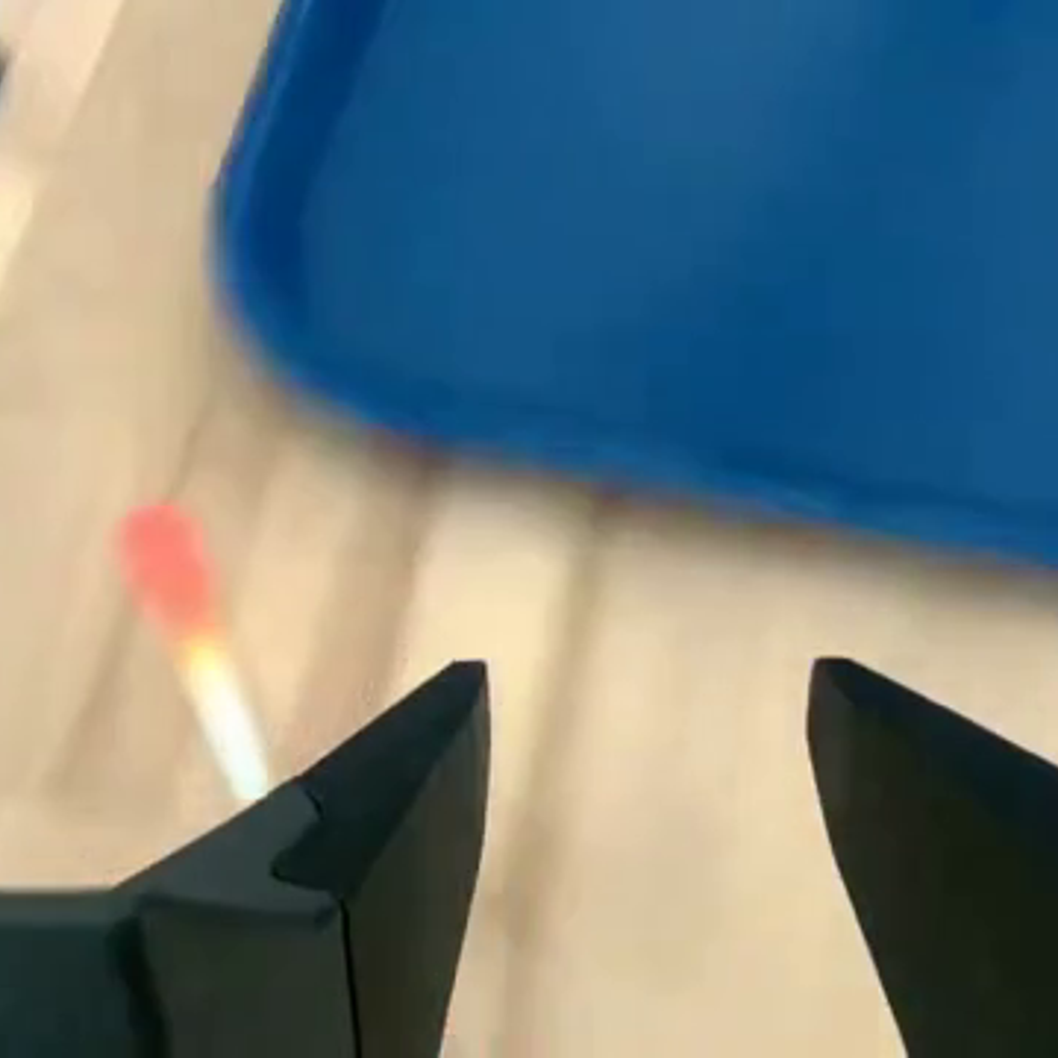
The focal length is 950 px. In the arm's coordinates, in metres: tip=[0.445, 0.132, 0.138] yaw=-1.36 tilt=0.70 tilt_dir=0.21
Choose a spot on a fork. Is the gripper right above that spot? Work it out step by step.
Fork: pixel (183, 601)
Going straight down, the gripper lands at: (596, 786)
Gap right in the picture: about -0.110 m
Gap up in the picture: about 0.047 m
Picture right, in the arm's axes = (cos(yaw), sin(yaw)) = (cos(-1.36), sin(-1.36)) = (0.209, -0.978)
Picture up, in the arm's axes = (-sin(yaw), cos(yaw)) = (0.978, 0.209)
Move = gap right * picture right + gap up * picture up = -0.110 * (0.209, -0.978) + 0.047 * (0.978, 0.209) = (0.023, 0.117) m
New position = tip + move = (0.445, 0.132) + (0.023, 0.117) = (0.468, 0.249) m
Distance to move = sqrt(0.023^2 + 0.117^2) = 0.119 m
Lined up (within 0.02 m)? 0.119 >= 0.02, so no
